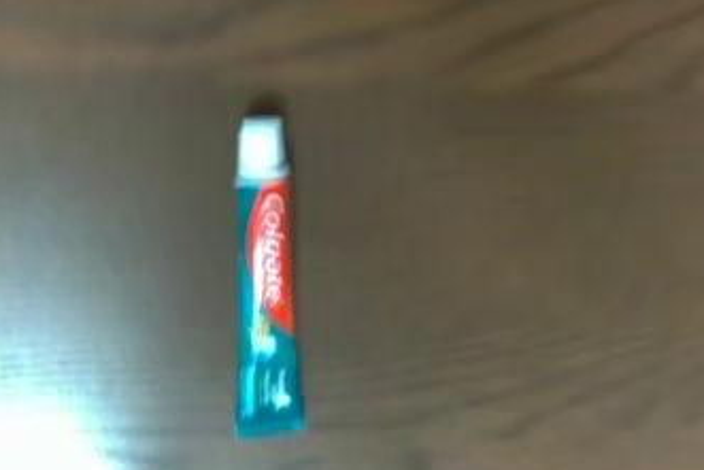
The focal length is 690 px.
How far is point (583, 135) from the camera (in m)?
0.322
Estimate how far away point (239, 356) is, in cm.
32.3
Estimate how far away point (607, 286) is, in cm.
35.0
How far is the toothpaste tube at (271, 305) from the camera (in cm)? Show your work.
Physical size ≈ 14.7 cm
Opposite edges: (271, 115), (271, 434)
Size in pixels = 434 − 115 = 319 px
Depth = focal length × physical size ÷ size in pixels = 690 × 14.7 ÷ 319 = 31.8 cm
